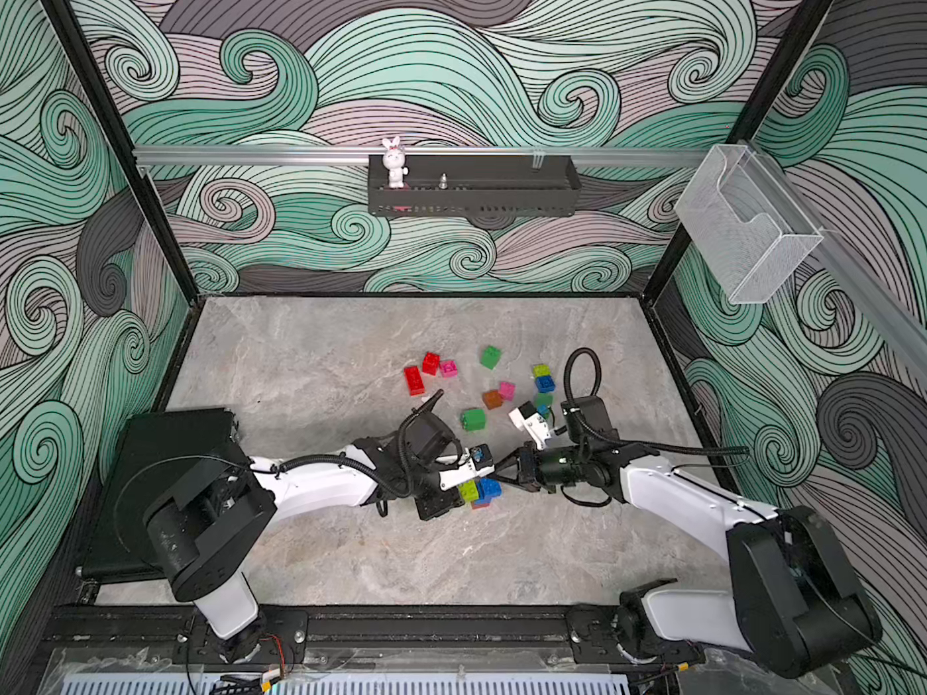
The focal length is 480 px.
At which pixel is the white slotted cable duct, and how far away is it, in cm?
(179, 689), 71.0 cm
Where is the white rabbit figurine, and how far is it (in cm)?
(393, 156), 90.6 cm
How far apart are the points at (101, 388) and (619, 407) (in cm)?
103.9
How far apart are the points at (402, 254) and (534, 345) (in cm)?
38.4
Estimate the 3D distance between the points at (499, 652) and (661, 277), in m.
0.937
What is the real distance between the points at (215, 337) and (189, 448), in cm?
32.9
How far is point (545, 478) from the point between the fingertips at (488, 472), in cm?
10.7
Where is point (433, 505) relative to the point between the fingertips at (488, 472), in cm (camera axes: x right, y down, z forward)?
-9.9, 3.0, -7.5
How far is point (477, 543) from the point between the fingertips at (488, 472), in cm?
12.8
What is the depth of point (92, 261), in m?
0.880
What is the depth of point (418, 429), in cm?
68.7
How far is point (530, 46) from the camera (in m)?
0.832
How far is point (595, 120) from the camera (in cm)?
93.6
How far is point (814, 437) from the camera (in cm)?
79.5
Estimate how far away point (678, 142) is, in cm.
96.9
